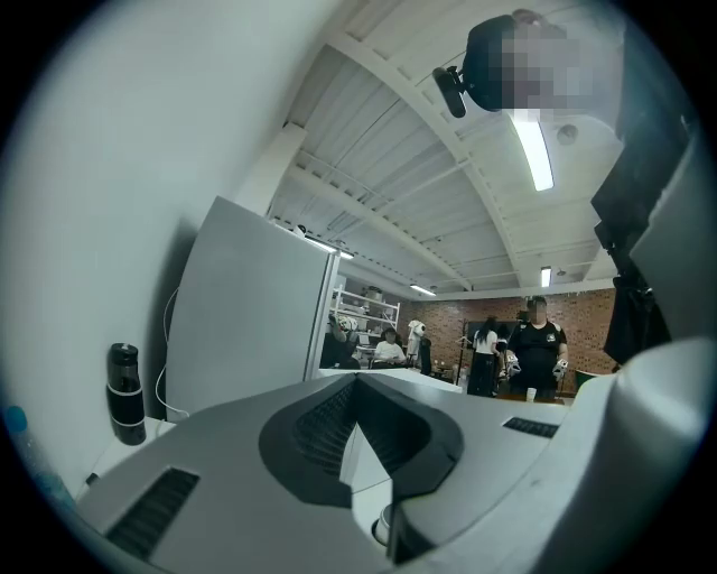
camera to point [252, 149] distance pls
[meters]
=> 0.778 m or so.
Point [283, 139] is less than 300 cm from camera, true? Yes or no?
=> Yes.
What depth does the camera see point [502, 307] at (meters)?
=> The depth is 3.392 m.
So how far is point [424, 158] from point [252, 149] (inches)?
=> That's roughly 62.3 in.
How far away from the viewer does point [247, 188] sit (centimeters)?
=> It's roughly 97.0 cm from the lens.
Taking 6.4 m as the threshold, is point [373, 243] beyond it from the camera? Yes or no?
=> No.
